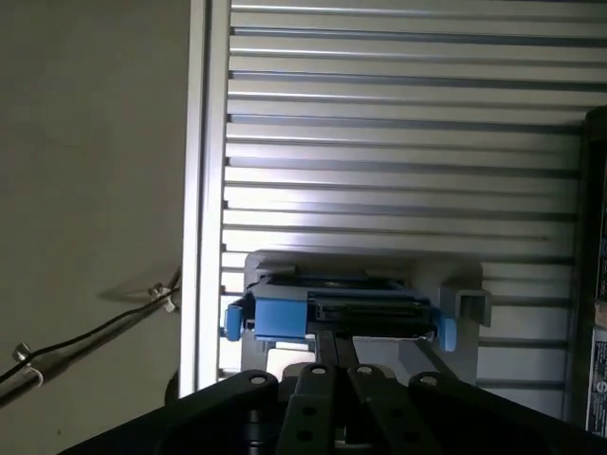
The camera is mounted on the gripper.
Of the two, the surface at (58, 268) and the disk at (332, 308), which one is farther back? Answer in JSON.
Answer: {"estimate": "surface at (58, 268)"}
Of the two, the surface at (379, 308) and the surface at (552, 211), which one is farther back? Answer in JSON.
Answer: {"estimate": "surface at (552, 211)"}
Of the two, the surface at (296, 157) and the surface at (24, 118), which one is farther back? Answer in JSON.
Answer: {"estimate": "surface at (24, 118)"}
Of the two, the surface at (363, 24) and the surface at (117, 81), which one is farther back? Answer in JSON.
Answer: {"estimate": "surface at (117, 81)"}
